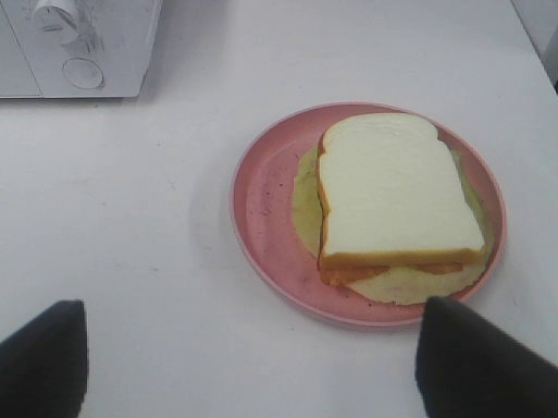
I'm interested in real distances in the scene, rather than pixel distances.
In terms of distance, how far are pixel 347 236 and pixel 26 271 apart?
24.6 cm

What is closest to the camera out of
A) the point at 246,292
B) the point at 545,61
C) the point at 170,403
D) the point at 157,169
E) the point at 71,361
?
the point at 71,361

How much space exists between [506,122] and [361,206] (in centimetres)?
20.7

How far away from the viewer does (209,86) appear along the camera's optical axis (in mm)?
545

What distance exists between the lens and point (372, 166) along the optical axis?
41.5cm

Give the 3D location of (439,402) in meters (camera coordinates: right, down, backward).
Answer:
(0.032, 0.039, -0.112)

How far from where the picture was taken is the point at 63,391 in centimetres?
10.4

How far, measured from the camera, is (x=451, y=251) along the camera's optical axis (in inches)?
14.46

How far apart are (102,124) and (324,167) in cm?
23.0

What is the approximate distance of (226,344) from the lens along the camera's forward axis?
378 mm

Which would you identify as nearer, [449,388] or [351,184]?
[449,388]

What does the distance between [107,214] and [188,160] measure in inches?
3.42

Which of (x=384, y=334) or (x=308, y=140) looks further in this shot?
(x=308, y=140)

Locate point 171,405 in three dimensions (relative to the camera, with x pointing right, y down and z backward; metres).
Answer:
(-0.070, 0.127, -0.354)

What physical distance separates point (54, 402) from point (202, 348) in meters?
0.28

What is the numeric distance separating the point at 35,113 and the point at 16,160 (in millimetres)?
61

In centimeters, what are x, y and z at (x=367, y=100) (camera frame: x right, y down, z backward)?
(8.5, -10.5, -53.1)

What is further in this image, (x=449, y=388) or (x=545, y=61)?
(x=545, y=61)

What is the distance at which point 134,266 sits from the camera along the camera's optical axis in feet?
1.36

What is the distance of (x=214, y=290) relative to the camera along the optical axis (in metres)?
0.40

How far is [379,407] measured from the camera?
1.161 feet

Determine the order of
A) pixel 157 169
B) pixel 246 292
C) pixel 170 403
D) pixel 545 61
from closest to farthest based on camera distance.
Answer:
pixel 170 403 → pixel 246 292 → pixel 157 169 → pixel 545 61

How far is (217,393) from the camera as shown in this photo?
35.8 centimetres
